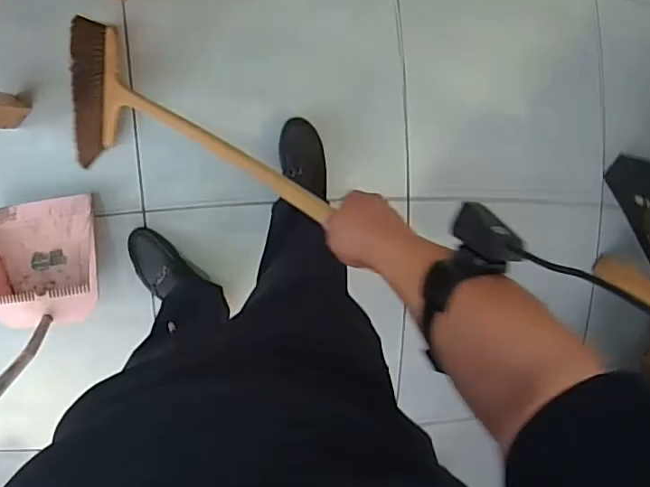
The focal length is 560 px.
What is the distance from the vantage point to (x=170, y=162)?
119.1 centimetres

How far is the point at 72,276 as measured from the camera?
3.690 ft

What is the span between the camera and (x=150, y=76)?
43.79 inches

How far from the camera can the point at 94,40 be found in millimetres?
1070

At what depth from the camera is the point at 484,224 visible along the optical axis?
1.361 feet

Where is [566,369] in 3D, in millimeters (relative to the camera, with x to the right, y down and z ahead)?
(149, 67, 307)

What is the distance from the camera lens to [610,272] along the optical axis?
1536 mm

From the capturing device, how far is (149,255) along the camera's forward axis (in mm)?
1191

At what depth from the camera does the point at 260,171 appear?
756mm

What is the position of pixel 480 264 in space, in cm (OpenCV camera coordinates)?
(12.1, 1.2, 41.9)

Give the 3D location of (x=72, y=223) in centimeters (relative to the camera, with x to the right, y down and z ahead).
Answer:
(-53.3, -5.6, 110.4)

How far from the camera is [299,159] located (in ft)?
3.921
